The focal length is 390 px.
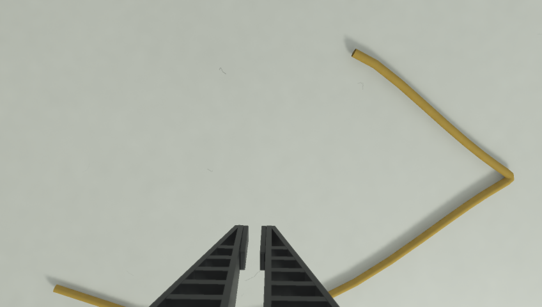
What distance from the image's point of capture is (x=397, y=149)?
229mm

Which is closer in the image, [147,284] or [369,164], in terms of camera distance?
[369,164]

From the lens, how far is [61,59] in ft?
0.700

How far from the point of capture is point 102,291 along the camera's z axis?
0.837ft

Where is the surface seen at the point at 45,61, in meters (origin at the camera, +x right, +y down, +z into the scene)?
(-0.122, -0.050, 0.214)

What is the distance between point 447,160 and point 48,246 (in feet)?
0.814

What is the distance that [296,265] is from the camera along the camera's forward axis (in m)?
0.128

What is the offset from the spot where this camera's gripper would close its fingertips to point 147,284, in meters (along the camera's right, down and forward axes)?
(-0.073, 0.053, 0.097)

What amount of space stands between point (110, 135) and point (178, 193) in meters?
0.051

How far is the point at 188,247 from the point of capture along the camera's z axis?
0.247m

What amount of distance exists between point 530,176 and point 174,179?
0.211 meters

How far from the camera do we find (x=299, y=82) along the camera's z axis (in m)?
0.218

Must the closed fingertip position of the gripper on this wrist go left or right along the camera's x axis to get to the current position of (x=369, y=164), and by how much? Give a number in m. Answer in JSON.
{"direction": "right", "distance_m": 0.064}

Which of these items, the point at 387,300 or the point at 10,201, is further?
the point at 387,300

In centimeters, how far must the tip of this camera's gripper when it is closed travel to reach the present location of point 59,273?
16.5

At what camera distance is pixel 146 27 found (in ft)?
0.686

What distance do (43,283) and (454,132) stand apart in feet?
0.881

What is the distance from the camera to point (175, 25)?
0.686ft

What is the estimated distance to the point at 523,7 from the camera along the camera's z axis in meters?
0.207

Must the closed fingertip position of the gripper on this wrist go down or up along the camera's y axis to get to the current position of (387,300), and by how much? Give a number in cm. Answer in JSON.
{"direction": "down", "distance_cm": 6.5}

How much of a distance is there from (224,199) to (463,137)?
14.2 cm

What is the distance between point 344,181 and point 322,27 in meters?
0.089

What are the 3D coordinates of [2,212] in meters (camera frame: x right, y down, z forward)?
(-0.163, 0.035, 0.239)

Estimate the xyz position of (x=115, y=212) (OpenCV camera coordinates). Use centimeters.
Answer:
(-9.4, 3.6, 23.9)
